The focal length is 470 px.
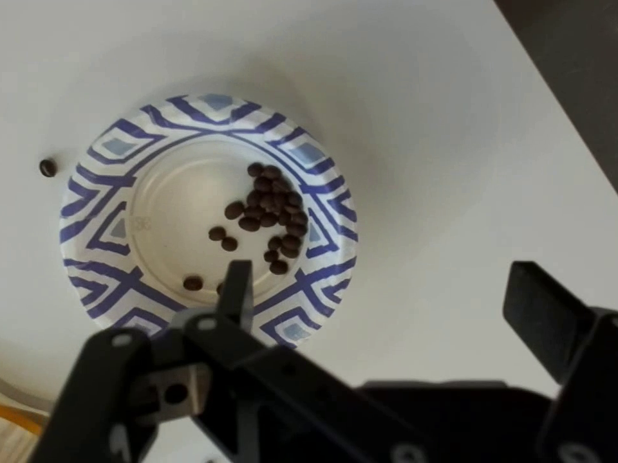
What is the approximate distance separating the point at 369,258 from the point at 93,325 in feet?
0.580

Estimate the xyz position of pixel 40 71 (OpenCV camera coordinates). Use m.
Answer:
(-0.139, -0.083, 0.239)

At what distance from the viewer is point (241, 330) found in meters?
0.113

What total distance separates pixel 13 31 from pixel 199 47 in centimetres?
9.2

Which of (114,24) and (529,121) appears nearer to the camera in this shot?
(114,24)

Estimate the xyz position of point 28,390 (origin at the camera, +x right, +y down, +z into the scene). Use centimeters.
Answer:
(-18.1, 10.3, 29.8)

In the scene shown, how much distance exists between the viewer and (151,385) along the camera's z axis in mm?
110

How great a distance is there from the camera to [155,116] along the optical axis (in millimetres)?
218

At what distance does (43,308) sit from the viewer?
0.927ft

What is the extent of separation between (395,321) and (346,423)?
0.810 feet

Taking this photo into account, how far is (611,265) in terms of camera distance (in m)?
0.321

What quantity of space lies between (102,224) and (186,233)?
4.7cm

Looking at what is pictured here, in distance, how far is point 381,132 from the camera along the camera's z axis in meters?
0.272

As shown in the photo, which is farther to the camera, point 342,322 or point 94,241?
point 342,322

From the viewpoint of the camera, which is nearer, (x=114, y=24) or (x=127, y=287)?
(x=114, y=24)

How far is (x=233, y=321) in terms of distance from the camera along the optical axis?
12.0cm

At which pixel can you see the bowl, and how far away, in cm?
(170,199), 26.8 cm

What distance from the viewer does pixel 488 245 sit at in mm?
305
